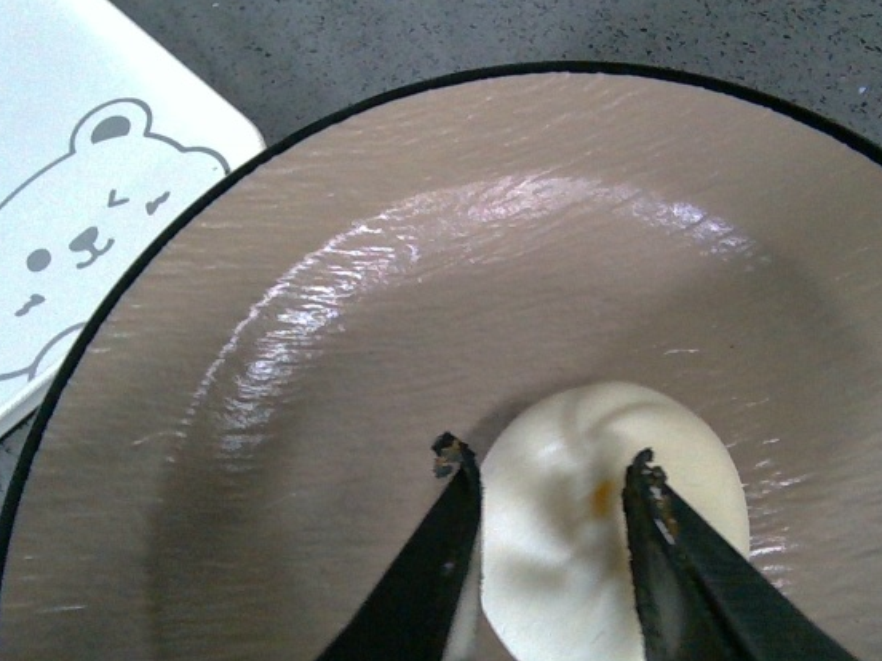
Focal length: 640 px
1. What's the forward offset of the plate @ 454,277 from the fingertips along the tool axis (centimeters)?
8.4
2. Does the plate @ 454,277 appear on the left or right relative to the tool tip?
left
